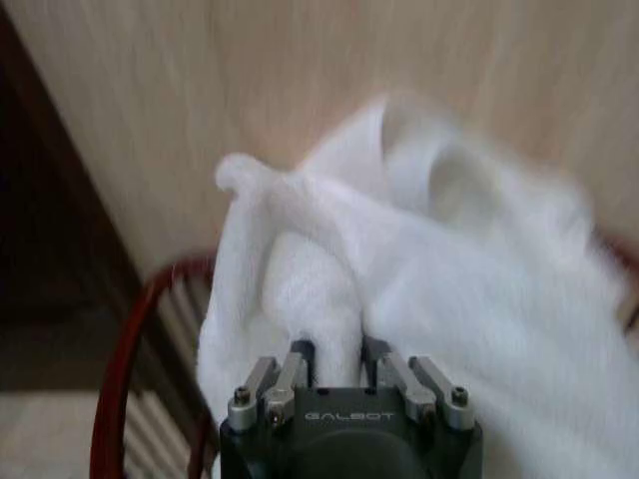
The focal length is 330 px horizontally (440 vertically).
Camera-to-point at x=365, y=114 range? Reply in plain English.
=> In camera coordinates, the point at x=365, y=114 has a depth of 20.4 centimeters.
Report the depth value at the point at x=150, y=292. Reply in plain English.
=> In this image, the depth of the point at x=150, y=292 is roughly 30.7 centimeters.
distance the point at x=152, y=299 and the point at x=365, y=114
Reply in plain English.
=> The actual distance between the point at x=152, y=299 and the point at x=365, y=114 is close to 23.8 centimeters.
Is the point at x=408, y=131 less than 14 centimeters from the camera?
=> no
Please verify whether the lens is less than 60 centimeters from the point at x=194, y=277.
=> yes
